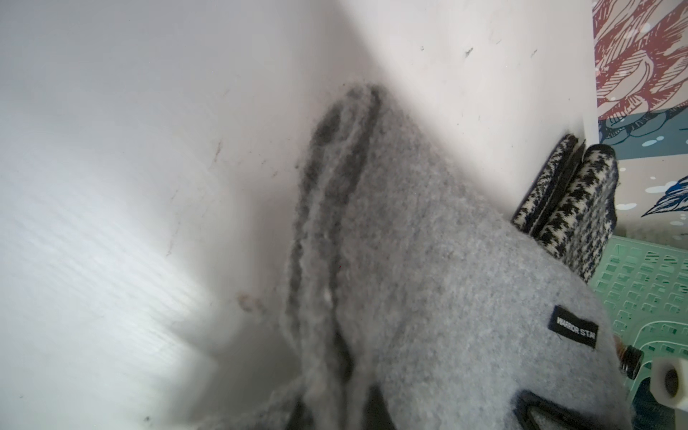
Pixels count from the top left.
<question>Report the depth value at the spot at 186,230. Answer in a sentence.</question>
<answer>The spot at 186,230 appears at a camera distance of 0.132 meters.</answer>
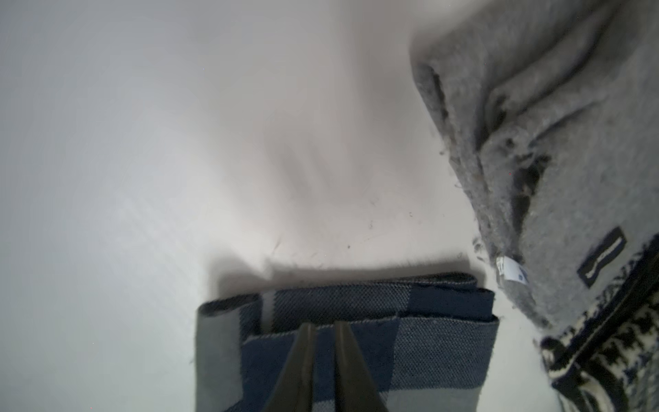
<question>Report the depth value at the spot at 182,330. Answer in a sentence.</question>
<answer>The spot at 182,330 appears at a camera distance of 0.140 meters.</answer>
